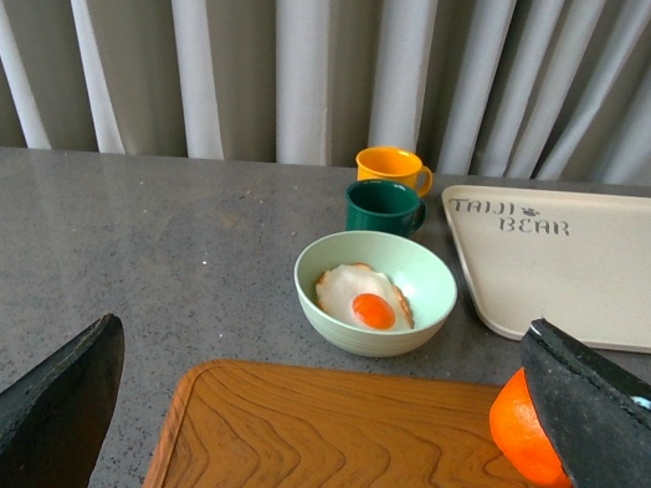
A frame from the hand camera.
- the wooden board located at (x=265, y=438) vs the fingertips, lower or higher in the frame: Lower
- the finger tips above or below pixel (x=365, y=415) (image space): Above
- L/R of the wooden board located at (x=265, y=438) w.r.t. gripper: Left
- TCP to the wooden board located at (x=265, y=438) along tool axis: 13.5 cm
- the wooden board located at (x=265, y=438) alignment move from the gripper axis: 1.4 cm left, 21.3 cm down
